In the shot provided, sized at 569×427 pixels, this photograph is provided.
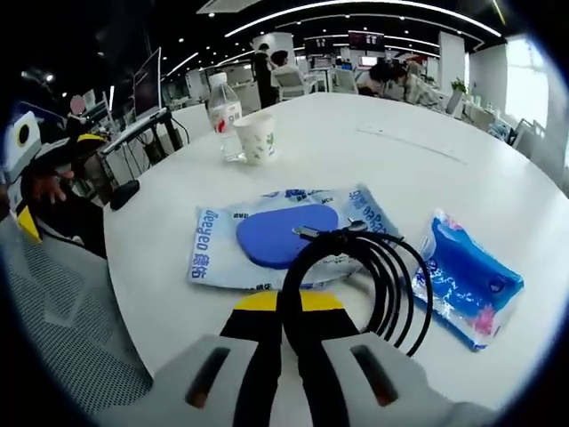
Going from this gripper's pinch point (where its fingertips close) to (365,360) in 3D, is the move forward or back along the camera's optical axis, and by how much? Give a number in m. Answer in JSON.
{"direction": "back", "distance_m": 0.082}

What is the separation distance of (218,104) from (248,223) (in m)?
0.239

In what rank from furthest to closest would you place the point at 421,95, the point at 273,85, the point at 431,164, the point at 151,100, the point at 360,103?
the point at 273,85
the point at 421,95
the point at 360,103
the point at 151,100
the point at 431,164

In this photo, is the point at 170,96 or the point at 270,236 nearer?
the point at 270,236

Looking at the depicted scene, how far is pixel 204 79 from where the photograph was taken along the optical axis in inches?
168.62

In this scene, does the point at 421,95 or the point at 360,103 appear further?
the point at 421,95

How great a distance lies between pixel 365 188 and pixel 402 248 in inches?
3.40

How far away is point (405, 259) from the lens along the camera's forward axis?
15.6cm

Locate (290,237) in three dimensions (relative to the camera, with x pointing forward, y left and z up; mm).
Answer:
(188, -2, -28)

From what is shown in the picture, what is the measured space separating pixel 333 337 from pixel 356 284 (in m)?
0.098

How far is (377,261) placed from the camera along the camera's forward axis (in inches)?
5.41

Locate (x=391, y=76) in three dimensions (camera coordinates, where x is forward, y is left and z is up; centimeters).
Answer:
(157.2, -123.9, 158.7)

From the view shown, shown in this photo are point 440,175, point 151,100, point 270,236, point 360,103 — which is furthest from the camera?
point 360,103

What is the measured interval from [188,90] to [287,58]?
3.997 meters

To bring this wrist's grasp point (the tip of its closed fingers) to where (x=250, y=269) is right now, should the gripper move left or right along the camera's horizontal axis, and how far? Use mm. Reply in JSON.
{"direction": "left", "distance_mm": 47}

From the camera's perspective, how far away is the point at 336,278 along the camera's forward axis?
15.6cm

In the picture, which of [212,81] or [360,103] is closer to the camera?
[212,81]

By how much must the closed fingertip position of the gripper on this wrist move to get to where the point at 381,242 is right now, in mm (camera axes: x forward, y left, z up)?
(15, -68, 28)

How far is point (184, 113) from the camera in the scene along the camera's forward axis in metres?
1.584

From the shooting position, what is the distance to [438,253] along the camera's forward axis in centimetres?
12.8

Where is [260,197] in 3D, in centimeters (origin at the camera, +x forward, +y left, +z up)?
(24.6, 3.7, 1.6)

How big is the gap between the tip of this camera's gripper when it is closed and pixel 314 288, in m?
0.030

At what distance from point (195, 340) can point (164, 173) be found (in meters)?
0.404

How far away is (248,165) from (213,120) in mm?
113

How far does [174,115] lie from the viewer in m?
1.509

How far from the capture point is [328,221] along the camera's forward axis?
0.647ft

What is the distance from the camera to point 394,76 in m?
1.551
